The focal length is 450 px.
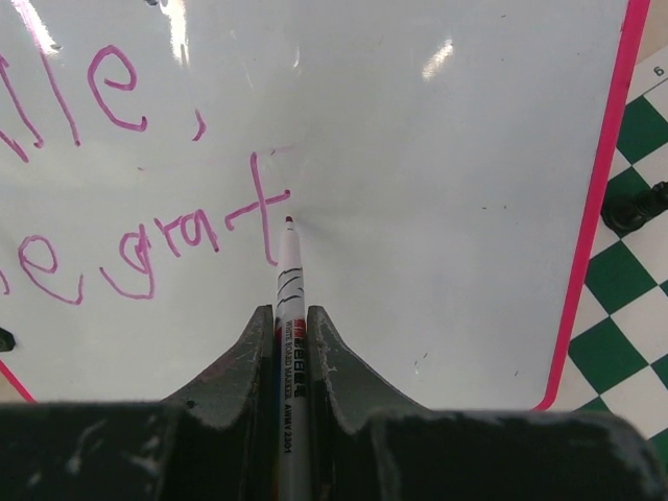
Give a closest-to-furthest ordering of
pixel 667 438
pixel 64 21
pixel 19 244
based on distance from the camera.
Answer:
pixel 64 21 < pixel 19 244 < pixel 667 438

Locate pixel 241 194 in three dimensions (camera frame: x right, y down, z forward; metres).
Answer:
(-0.042, -0.025, 0.202)

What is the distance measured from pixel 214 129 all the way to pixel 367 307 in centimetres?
11.6

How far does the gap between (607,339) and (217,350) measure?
25.3cm

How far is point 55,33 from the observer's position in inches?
6.45

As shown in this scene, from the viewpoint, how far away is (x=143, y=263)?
0.749 ft

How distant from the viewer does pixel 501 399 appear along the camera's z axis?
0.902 feet

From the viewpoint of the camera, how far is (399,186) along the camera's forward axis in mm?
195

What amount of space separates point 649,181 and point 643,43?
10.4cm

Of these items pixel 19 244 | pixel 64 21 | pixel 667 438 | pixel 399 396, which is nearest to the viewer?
pixel 399 396

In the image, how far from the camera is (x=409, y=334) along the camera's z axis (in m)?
0.247

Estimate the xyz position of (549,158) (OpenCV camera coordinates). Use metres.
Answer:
(0.086, -0.037, 0.185)

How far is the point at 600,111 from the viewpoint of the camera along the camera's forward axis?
0.173 metres

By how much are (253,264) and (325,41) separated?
0.110 meters

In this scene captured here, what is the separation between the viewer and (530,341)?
246 millimetres

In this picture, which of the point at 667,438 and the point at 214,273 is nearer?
the point at 214,273

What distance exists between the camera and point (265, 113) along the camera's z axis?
7.06 inches

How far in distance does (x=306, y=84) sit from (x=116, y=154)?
9.0 cm

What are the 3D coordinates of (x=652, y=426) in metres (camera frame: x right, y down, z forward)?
(0.202, 0.112, 0.295)

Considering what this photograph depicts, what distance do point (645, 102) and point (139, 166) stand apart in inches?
13.34

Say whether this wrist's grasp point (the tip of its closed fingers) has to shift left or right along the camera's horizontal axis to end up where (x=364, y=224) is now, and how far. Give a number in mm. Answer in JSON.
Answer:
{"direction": "right", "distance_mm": 27}

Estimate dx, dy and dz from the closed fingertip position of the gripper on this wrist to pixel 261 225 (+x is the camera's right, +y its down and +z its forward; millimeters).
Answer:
(-21, -33, 62)

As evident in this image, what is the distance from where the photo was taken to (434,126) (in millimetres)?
179

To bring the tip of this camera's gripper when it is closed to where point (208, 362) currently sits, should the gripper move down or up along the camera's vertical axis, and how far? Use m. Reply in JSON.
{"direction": "down", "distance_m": 0.047}

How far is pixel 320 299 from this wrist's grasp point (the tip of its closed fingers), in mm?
87

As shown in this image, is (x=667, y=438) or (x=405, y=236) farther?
(x=667, y=438)

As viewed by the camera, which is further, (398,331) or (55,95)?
(398,331)
